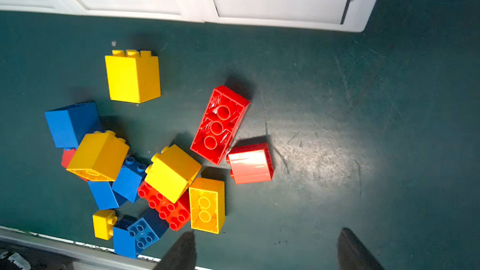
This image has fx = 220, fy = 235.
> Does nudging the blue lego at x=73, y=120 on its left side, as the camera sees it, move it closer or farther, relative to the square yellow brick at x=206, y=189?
closer
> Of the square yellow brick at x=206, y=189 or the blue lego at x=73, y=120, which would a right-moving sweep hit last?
the square yellow brick
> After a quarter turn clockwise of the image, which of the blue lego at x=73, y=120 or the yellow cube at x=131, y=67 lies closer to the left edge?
the blue lego
